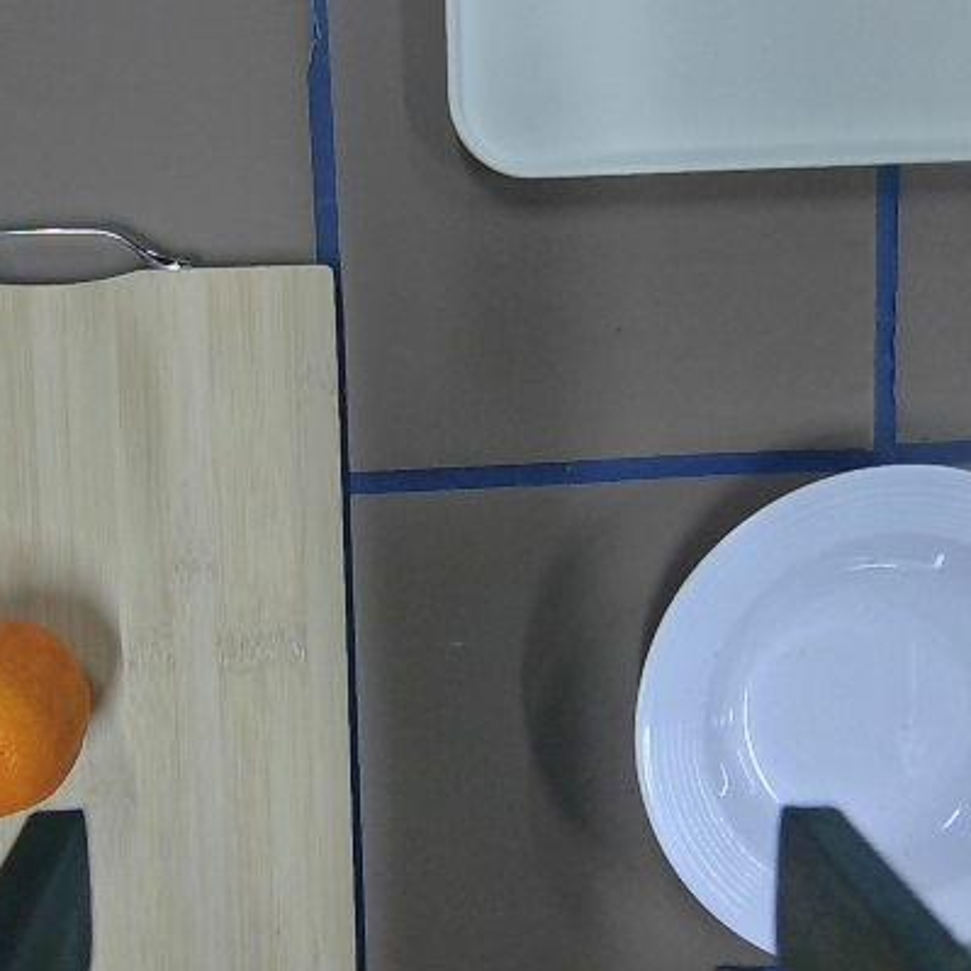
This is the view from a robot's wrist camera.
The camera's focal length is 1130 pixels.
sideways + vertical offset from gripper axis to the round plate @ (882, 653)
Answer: right by 0.231 m / down by 0.077 m
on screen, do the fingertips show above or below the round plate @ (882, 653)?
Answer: below
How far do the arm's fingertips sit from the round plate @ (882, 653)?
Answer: 0.414 m
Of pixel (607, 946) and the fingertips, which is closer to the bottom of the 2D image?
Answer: pixel (607, 946)
